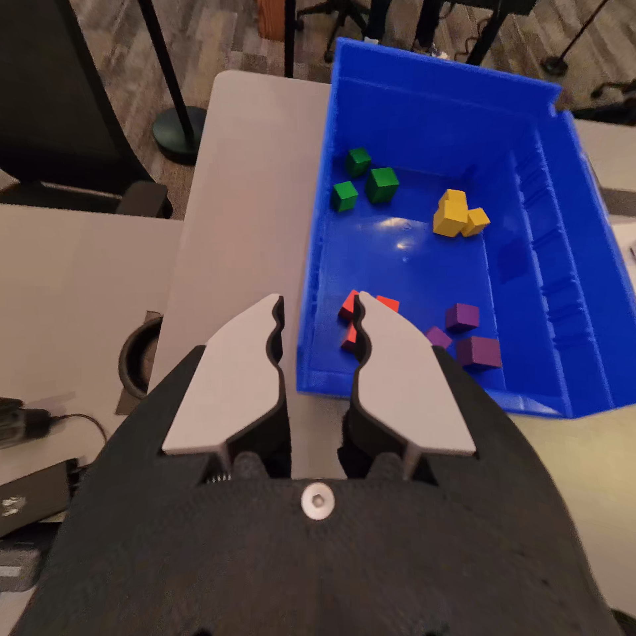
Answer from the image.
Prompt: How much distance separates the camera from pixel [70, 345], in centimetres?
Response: The camera is 49.8cm from pixel [70, 345].

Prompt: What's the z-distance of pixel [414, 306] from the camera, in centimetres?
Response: The camera is 26.7cm from pixel [414, 306].

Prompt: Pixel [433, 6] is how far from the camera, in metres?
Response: Somewhere near 1.759m.

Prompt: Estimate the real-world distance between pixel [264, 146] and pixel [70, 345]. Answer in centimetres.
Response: Straight line: 50.6cm.

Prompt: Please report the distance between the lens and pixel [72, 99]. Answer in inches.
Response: Close to 24.6in.

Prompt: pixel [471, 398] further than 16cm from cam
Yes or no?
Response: no

